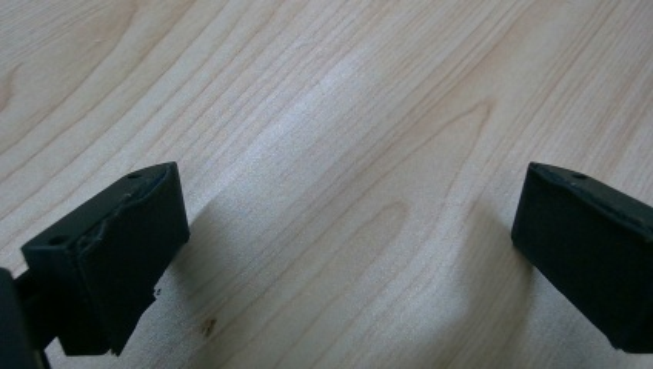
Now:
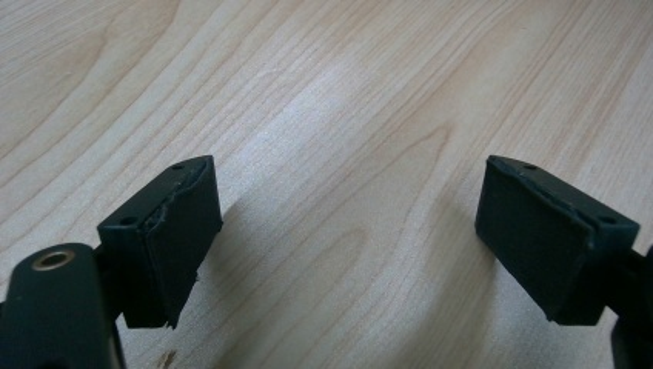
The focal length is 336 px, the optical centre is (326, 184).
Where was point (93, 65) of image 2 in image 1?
[124, 32]
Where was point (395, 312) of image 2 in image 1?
[437, 286]
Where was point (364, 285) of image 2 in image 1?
[406, 258]
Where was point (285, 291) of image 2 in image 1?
[327, 262]
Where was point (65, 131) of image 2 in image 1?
[99, 98]
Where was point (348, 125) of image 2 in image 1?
[387, 98]
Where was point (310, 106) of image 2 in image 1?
[347, 78]
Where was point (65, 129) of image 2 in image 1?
[99, 97]
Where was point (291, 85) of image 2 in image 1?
[328, 56]
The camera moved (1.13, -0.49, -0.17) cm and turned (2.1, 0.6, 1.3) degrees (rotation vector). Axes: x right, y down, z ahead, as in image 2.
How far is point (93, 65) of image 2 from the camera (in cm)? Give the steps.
In image 1: (124, 32)
Lens distortion: small
Corrected for the turn = (124, 32) rotated by (-2.1, -0.6, -1.3) degrees = (119, 50)
Shift in x = 119 - 93 = 26 px
Pixels from centre = 119 - 326 = -207 px
Depth = (focal length · move right - pixels from centre · move ahead) / shift = (336 · 1.13 - (-207) · (-0.17)) / 26 = (379.68 - 35.19) / 26 = 344.49 / 26 = 13.2 cm
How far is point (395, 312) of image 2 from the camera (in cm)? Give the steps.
In image 1: (437, 286)
Lens distortion: small
Corrected for the turn = (437, 286) rotated by (-2.1, -0.6, -1.3) degrees = (437, 297)
Shift in x = 437 - 395 = 42 px
Pixels from centre = 437 - 326 = 111 px
Depth = (focal length · move right - pixels from centre · move ahead) / shift = (336 · 1.13 - 111 · (-0.17)) / 42 = (379.68 - (-18.87)) / 42 = 398.55 / 42 = 9.5 cm
